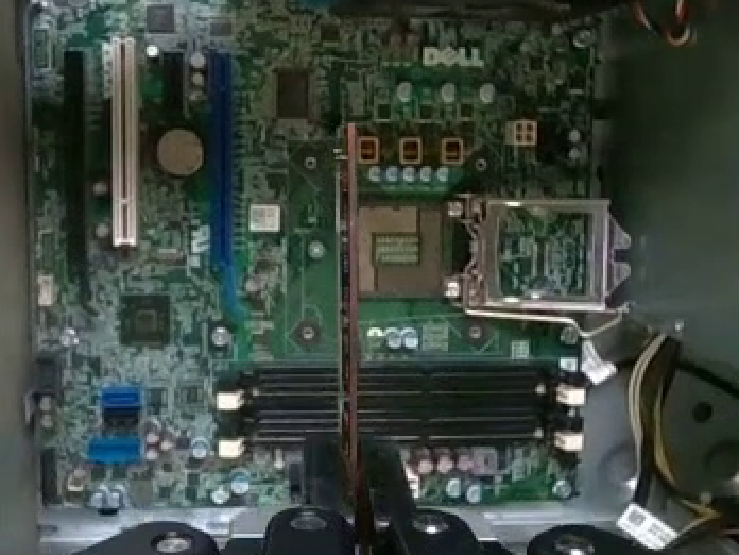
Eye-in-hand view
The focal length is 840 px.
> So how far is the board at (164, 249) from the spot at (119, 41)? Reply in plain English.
Somewhere around 9.0 cm.
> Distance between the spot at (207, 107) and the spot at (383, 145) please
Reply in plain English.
Around 7.8 cm.
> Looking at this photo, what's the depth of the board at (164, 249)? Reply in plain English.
The camera is 36.1 cm from the board at (164, 249).
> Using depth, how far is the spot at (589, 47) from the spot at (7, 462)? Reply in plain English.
It comes to 30.2 cm.
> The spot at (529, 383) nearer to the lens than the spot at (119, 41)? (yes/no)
no
